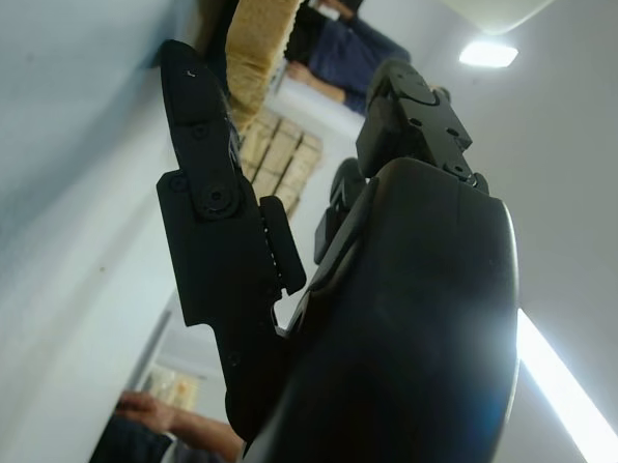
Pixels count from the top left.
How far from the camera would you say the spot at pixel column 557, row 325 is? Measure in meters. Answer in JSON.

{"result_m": 2.06}

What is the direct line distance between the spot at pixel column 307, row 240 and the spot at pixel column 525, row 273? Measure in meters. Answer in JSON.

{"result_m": 2.16}

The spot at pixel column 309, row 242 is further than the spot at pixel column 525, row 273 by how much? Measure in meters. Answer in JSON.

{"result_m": 1.39}

